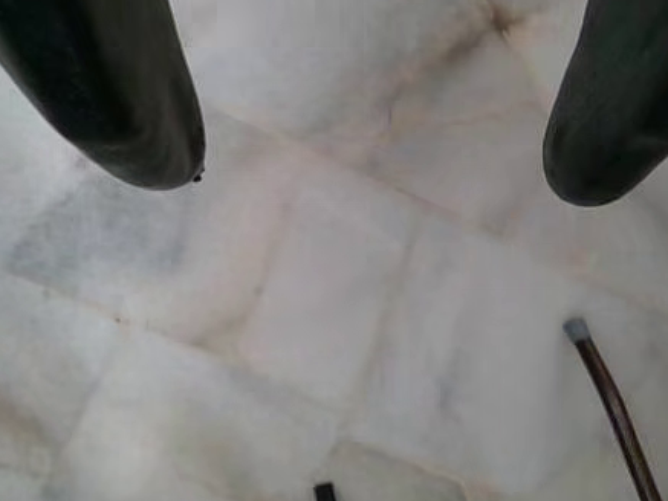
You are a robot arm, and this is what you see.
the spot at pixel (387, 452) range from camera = 683 millimetres
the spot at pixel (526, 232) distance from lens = 662 millimetres
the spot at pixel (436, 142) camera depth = 663 millimetres
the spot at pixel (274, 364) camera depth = 680 millimetres
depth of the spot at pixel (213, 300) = 680 millimetres
